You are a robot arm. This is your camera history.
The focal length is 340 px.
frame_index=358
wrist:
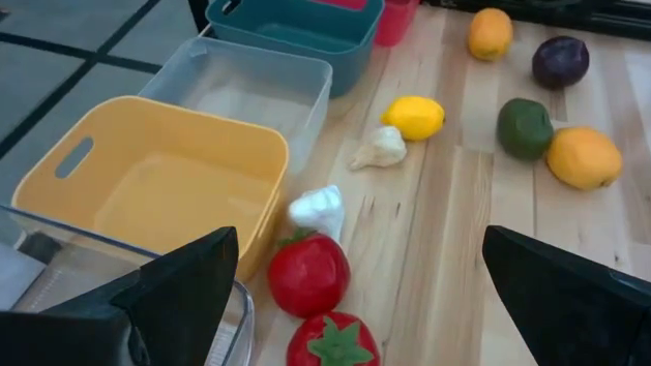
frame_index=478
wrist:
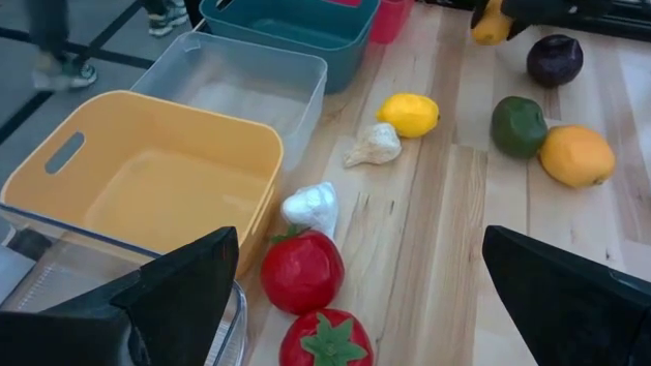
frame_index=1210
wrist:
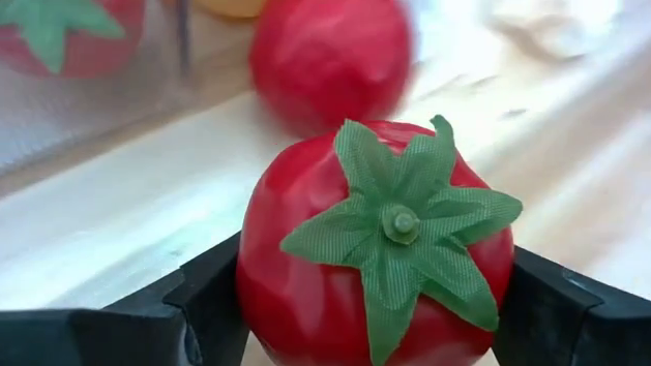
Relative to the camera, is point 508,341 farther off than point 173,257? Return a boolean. false
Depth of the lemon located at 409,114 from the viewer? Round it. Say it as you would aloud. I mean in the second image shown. fifteen inches
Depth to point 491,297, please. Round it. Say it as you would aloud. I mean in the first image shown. twelve inches
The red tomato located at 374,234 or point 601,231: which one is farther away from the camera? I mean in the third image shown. point 601,231
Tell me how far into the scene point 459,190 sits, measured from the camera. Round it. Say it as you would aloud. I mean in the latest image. three inches
